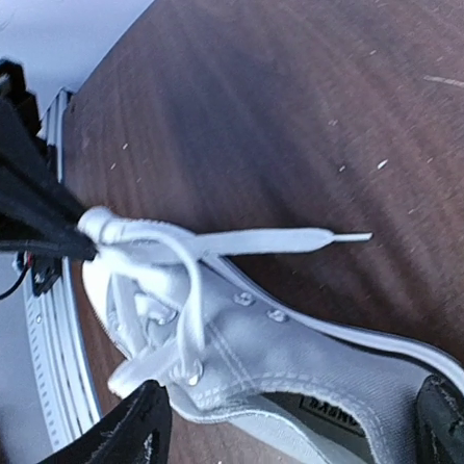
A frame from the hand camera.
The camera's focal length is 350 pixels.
what in-plane offset gets the end effector aligned with the shoe at 325,391 in the wrist cam view
In meters, please. Roughly is fine. Digits only. Count right and up as positive.
Answer: [0.01, 0.00]
